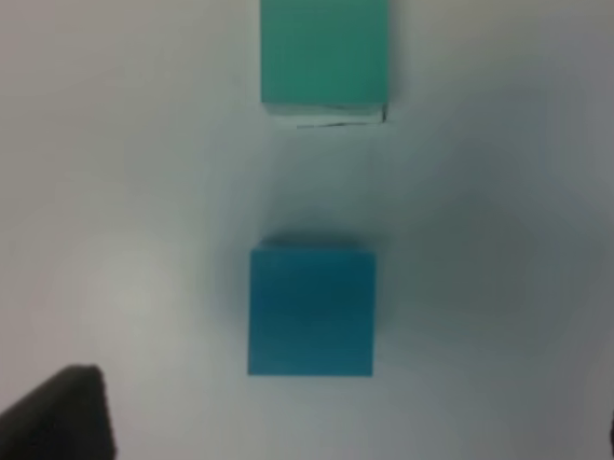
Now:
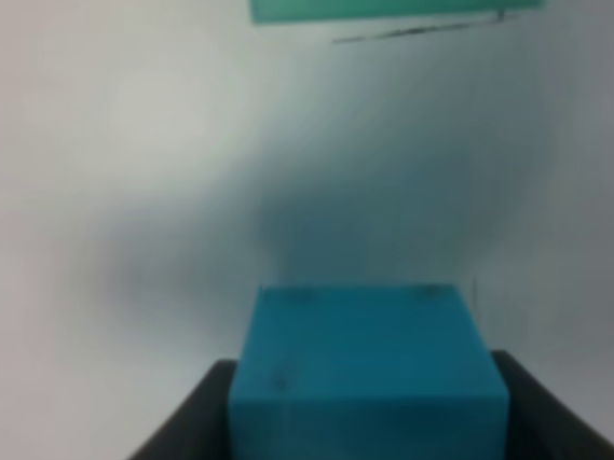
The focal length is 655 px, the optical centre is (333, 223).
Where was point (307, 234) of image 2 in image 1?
[274, 244]
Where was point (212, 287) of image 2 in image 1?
[213, 276]
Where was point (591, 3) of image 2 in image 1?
[433, 122]
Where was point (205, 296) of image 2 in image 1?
[209, 282]
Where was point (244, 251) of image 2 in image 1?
[235, 254]
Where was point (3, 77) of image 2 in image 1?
[108, 144]
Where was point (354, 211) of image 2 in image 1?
[302, 232]
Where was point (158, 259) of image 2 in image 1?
[182, 256]
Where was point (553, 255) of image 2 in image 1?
[419, 264]
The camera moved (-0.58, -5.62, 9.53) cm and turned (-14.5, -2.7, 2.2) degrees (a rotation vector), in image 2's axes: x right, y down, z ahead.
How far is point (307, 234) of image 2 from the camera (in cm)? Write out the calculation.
Same point in image 1: (274, 244)
Lens distortion: small
With the camera's turn undone = (274, 244) rotated by (14.5, 2.7, -2.2) degrees = (302, 78)
Disparity in y = 78 - 234 = -156 px
Pixels from centre = 78 - 223 = -145 px
Depth = (focal length · move down - pixels from centre · move ahead) / disparity = (655 · (-5.62) - (-145) · 9.53) / (-156) = (-3681.1 - (-1381.85)) / (-156) = -2299.25 / (-156) = 14.7 cm
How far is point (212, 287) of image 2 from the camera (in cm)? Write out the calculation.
Same point in image 1: (213, 276)
Lens distortion: small
With the camera's turn undone = (213, 276) rotated by (14.5, 2.7, -2.2) degrees = (243, 113)
Disparity in y = 113 - 287 = -174 px
Pixels from centre = 113 - 223 = -110 px
Depth = (focal length · move down - pixels from centre · move ahead) / disparity = (655 · (-5.62) - (-110) · 9.53) / (-174) = (-3681.1 - (-1048.3)) / (-174) = -2632.8 / (-174) = 15.1 cm
